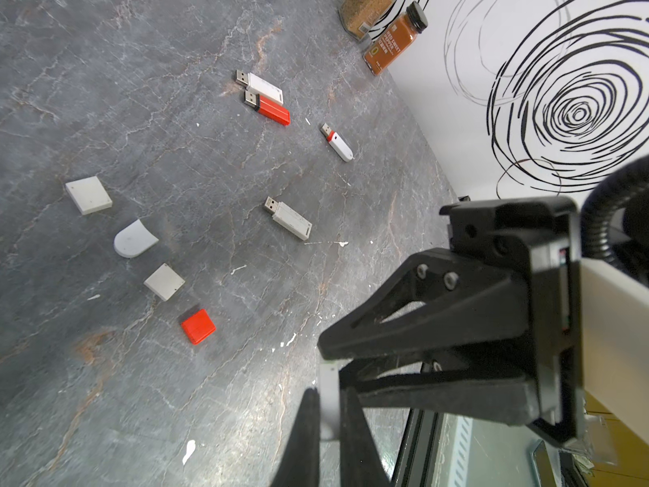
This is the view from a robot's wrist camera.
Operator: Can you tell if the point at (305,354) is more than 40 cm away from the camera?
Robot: No.
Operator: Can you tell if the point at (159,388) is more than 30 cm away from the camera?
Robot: No.
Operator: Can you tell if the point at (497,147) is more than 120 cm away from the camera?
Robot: No.
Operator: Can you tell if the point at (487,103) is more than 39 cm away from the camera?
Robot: Yes.
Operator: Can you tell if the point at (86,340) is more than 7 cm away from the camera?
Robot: Yes.
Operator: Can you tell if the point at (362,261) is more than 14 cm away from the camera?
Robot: Yes.
